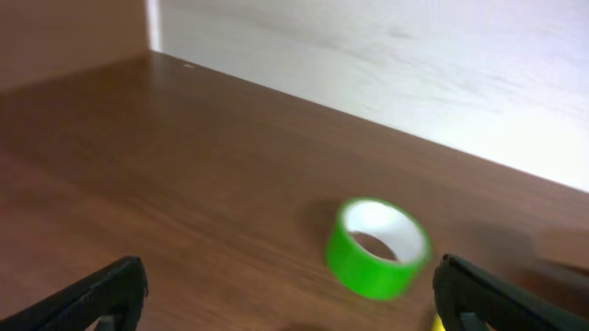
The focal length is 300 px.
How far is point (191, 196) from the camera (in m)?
0.34
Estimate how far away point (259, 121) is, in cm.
52.2
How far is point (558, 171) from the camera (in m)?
0.55
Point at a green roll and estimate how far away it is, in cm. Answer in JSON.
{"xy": [377, 277], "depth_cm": 26.3}
